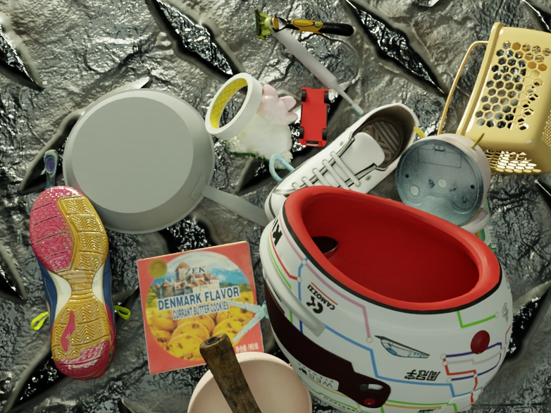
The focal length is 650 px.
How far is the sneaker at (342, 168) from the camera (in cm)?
83.3
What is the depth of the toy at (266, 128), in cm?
88.0
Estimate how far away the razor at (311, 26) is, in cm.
91.5
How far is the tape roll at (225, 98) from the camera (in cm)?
86.1
